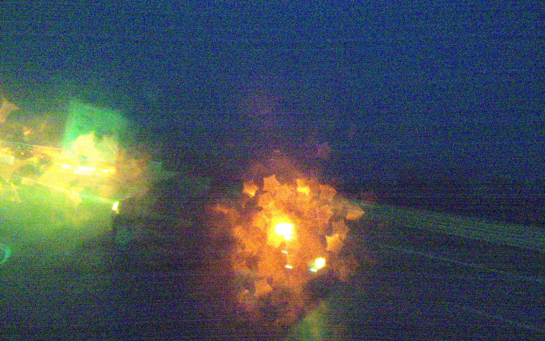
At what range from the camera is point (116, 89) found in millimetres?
13799

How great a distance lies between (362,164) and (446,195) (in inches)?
2739

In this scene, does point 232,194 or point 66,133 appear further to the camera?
point 66,133

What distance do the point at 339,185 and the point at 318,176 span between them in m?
0.28

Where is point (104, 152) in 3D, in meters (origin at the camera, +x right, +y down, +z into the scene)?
(-8.50, -1.24, 14.02)

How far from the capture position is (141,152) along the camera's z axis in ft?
50.5

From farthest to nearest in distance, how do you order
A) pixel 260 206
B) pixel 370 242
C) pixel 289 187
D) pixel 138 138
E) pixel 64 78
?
pixel 138 138, pixel 64 78, pixel 370 242, pixel 260 206, pixel 289 187

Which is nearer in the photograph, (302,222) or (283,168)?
(302,222)

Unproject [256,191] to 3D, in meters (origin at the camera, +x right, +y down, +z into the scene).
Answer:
(-0.21, 0.16, 3.36)

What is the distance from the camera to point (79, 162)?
1319cm

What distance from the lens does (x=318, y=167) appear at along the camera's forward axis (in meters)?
3.18

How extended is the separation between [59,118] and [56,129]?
6.29 feet

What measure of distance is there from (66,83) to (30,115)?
543 centimetres

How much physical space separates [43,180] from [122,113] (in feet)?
15.3

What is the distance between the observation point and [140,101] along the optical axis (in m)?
15.0

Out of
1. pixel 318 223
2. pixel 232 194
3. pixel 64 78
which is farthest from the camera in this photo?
pixel 64 78

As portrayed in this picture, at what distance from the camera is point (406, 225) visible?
1109 cm

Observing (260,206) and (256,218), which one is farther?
(260,206)

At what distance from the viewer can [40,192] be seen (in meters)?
9.12

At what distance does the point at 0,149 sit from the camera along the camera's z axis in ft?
61.5

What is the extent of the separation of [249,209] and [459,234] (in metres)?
9.87

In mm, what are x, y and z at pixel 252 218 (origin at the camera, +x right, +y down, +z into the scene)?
(-243, 450, 3242)

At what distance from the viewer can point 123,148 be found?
1493cm
